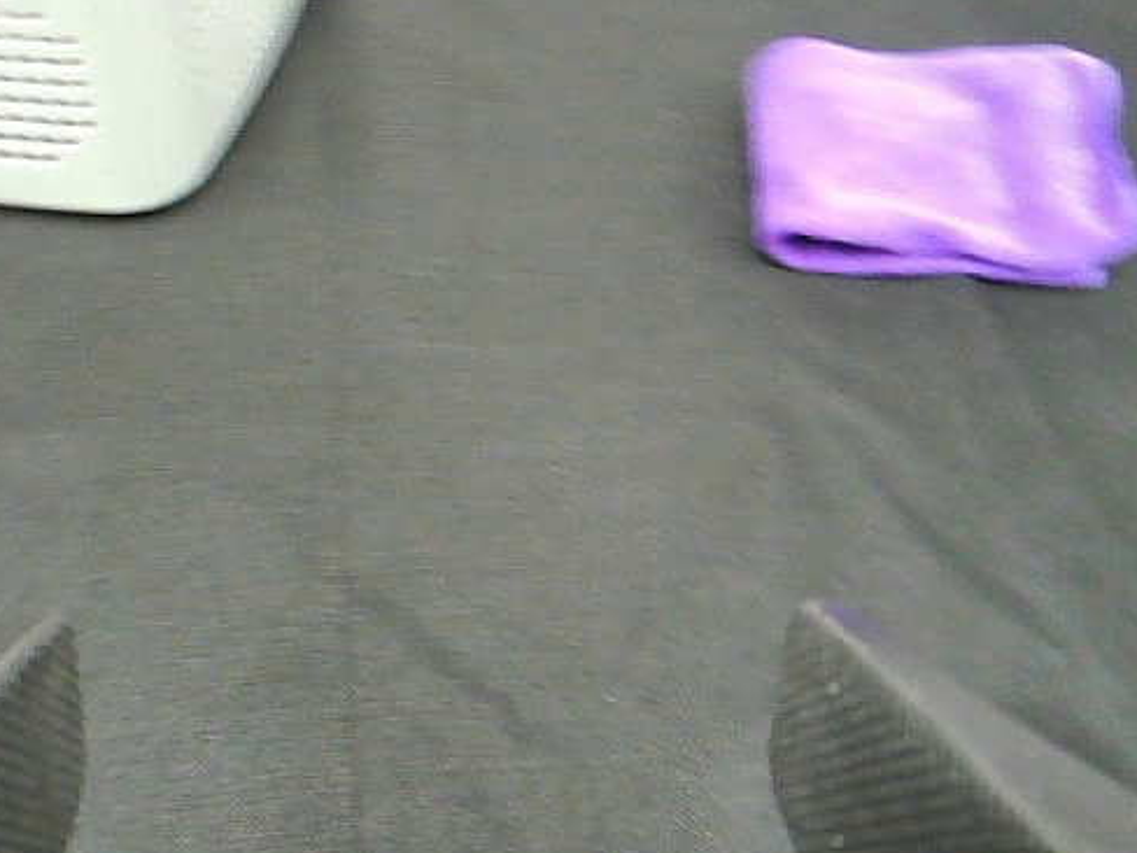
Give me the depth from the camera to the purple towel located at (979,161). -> about 546 mm
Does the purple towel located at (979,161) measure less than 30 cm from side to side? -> yes
